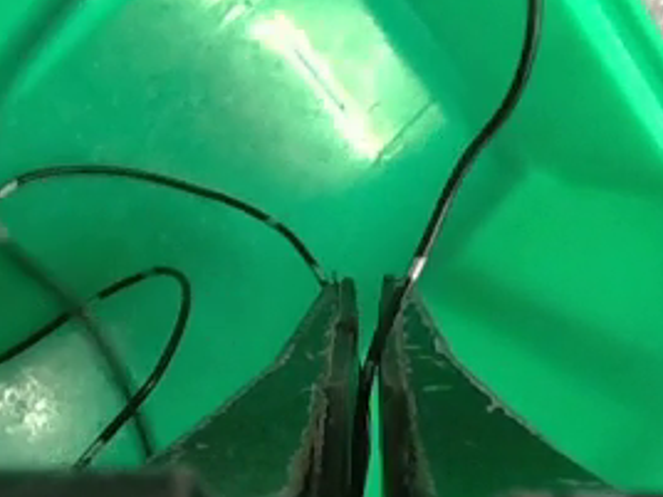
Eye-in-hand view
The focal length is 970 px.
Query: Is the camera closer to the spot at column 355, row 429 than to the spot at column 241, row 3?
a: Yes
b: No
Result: a
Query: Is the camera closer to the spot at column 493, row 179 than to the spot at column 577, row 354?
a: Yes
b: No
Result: b
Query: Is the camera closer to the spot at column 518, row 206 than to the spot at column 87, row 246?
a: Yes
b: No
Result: b
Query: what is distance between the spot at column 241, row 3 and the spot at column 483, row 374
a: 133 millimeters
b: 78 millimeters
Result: b
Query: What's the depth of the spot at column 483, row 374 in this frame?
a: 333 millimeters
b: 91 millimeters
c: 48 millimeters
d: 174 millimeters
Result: d
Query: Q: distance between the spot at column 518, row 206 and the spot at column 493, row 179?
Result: 8 millimeters
